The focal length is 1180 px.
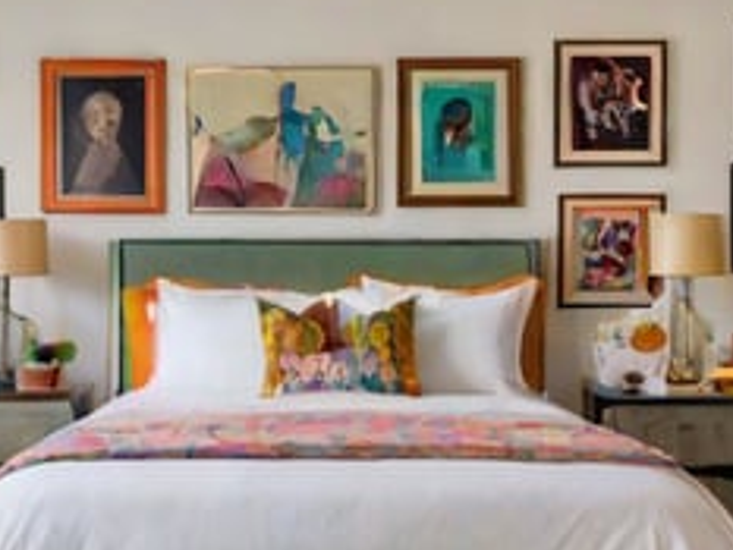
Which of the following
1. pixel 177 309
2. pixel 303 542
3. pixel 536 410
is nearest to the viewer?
pixel 303 542

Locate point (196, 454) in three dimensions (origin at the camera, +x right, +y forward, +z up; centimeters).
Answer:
(-42, 287, -44)

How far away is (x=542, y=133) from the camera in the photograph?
204 inches

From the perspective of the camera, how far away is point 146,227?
16.7ft

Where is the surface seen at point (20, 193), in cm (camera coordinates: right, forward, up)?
(-151, 506, 36)

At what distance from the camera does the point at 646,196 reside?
5.20 m

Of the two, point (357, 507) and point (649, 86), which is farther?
point (649, 86)

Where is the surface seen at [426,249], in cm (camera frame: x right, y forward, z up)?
(25, 506, 11)

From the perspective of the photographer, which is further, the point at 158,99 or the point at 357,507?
the point at 158,99

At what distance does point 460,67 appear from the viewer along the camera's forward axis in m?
5.12

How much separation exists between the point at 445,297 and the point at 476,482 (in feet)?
6.65

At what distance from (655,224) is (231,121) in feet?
6.00

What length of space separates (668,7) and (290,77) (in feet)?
5.45

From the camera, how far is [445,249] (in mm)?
5064

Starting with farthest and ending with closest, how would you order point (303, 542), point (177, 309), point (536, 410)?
point (177, 309) > point (536, 410) > point (303, 542)

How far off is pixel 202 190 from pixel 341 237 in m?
0.63

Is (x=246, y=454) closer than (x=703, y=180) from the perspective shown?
Yes

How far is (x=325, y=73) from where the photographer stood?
5.08m

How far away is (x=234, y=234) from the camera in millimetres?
5083

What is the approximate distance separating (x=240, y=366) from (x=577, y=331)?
160cm

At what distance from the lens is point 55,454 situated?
2.87 m

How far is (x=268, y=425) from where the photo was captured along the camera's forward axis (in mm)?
3272

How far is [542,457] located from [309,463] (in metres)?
0.56
